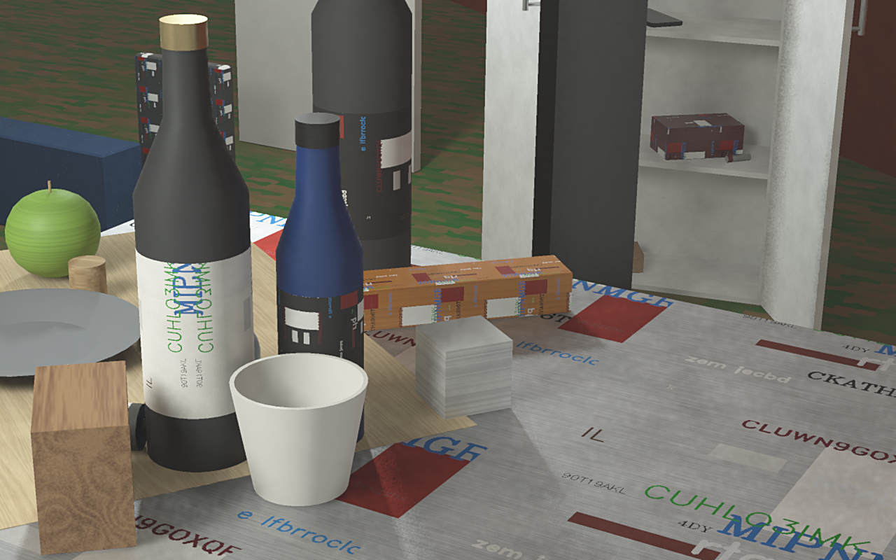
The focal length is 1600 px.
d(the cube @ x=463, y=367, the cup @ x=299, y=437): 0.2 m
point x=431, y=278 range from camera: 1.3 m
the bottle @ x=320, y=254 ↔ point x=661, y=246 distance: 2.3 m
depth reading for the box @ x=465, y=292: 1.3 m
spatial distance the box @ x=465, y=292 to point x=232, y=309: 0.3 m
